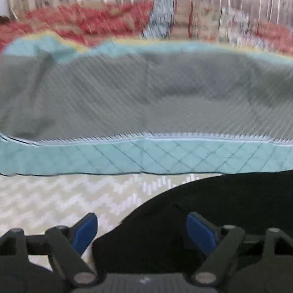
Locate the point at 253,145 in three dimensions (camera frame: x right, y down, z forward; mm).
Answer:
(197, -5, 341)

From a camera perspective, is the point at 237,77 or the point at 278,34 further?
the point at 278,34

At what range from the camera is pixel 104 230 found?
249mm

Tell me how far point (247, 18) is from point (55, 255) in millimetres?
963

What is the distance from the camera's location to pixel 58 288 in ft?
0.15

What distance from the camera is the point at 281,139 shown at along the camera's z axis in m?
0.35

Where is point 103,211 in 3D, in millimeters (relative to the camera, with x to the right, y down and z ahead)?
(-61, 90, 273)

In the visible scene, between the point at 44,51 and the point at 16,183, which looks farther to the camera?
the point at 44,51

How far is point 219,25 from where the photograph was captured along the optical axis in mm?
669

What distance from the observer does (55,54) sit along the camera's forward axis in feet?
1.51

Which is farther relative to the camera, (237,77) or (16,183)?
(237,77)

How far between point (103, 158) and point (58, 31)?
50.2 cm

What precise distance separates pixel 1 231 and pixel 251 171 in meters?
0.42

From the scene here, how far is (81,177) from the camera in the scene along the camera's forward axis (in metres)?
0.33

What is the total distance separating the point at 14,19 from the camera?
32.27 inches

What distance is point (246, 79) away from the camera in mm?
403

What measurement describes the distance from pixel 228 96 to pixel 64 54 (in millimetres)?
419
